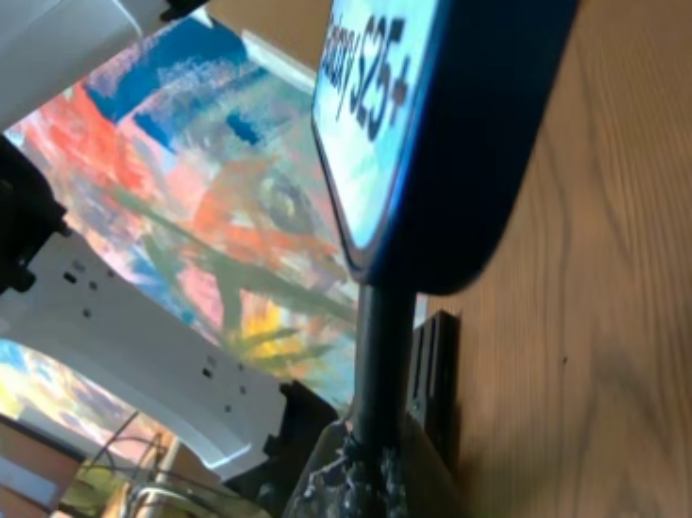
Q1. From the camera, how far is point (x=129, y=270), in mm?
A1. Approx. 1302 mm.

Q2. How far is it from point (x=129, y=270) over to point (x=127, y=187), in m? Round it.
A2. Approx. 0.24 m.

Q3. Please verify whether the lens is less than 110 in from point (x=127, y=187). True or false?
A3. True.

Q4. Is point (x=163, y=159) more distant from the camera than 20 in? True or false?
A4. True.

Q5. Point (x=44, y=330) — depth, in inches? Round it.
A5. Approx. 14 in.

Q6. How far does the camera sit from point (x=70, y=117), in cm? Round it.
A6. Approx. 104 cm.

